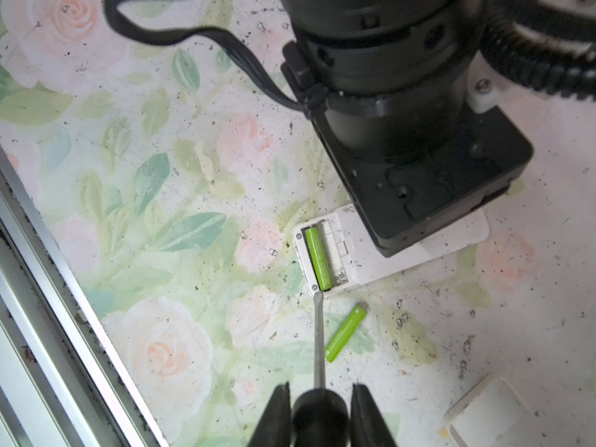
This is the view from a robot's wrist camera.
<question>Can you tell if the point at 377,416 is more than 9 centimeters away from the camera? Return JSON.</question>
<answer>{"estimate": false}</answer>
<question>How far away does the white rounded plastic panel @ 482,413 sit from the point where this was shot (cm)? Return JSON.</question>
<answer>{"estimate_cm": 20.2}</answer>
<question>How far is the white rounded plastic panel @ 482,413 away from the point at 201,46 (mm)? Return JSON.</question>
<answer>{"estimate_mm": 343}</answer>
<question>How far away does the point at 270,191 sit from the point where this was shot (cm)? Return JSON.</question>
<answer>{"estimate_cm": 23.6}</answer>
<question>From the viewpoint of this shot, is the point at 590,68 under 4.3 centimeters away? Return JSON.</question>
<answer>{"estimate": false}</answer>
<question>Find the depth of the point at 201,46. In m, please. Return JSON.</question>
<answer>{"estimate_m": 0.255}</answer>
